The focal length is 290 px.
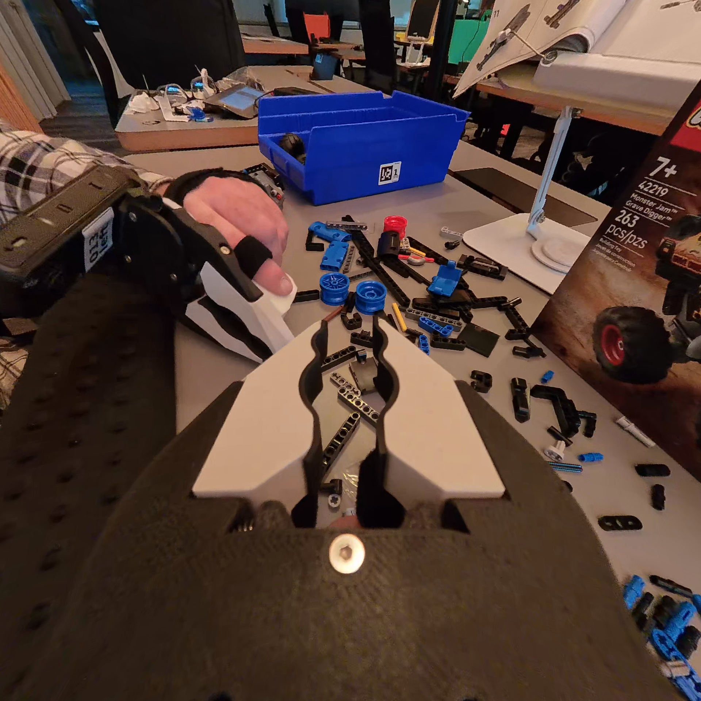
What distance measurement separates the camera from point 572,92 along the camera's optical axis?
0.271 metres

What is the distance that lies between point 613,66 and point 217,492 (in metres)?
0.397

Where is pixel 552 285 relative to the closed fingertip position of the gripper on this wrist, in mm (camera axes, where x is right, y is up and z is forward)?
(229, 59, 182)

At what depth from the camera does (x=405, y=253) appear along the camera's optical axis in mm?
371

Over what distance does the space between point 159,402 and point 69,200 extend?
0.132m

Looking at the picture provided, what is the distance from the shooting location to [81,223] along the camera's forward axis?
17.0cm

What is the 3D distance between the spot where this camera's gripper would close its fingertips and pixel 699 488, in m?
0.254

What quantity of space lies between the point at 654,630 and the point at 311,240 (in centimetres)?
41.3

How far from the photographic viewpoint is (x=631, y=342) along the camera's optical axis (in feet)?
0.688

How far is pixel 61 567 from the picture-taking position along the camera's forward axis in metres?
0.140

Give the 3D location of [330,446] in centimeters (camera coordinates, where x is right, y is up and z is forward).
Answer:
(-1.3, -6.6, 20.1)

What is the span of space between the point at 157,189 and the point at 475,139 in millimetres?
3085

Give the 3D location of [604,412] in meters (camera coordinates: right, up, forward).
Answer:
(0.198, -0.048, 0.229)

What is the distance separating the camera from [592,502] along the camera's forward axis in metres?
0.186

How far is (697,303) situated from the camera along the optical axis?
0.174m

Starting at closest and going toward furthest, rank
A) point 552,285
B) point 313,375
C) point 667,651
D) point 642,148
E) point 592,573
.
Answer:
point 592,573
point 313,375
point 667,651
point 552,285
point 642,148

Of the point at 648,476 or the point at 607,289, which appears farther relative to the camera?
the point at 607,289

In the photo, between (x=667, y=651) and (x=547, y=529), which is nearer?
(x=547, y=529)

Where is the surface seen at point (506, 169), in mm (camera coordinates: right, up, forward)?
(323, 373, 608)

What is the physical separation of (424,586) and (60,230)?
230 millimetres

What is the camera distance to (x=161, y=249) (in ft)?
0.658

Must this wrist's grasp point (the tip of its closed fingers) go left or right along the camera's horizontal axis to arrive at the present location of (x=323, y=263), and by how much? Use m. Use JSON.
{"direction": "left", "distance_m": 0.032}

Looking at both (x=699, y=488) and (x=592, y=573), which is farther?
(x=699, y=488)

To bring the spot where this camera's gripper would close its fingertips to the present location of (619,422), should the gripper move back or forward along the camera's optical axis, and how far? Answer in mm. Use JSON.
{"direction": "forward", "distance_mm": 67}

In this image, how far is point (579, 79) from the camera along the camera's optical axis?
0.259 m

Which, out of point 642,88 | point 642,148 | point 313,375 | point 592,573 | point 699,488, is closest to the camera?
point 592,573

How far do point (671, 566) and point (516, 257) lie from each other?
1.035 ft
